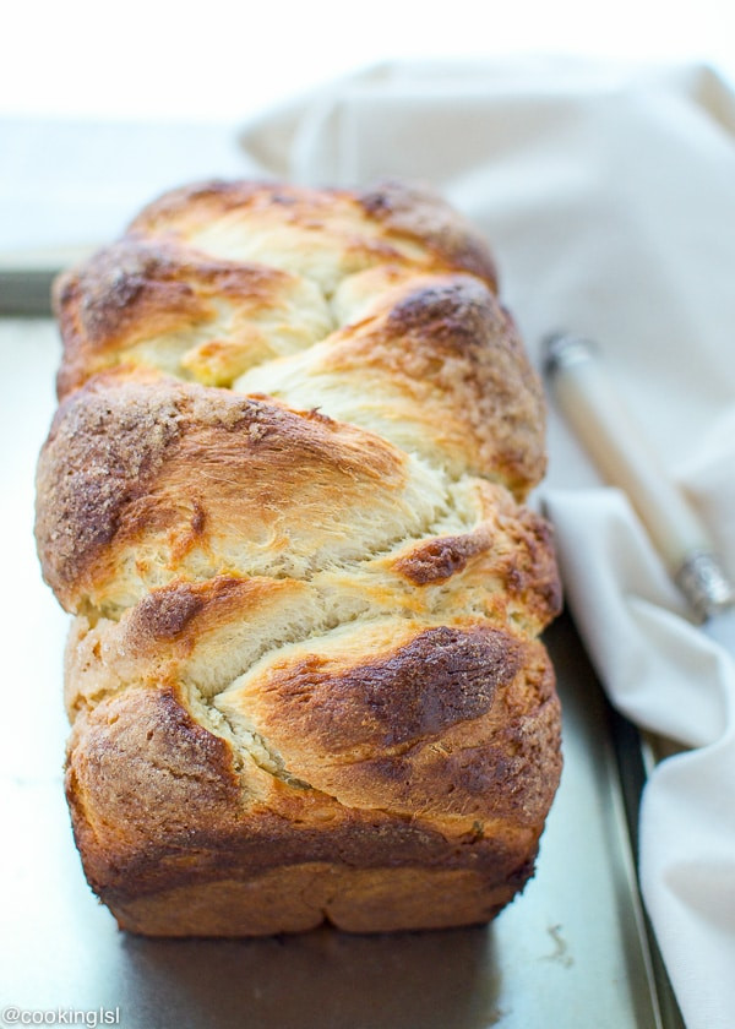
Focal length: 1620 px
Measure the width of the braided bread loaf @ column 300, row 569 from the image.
I'd put it at 12.4 centimeters.

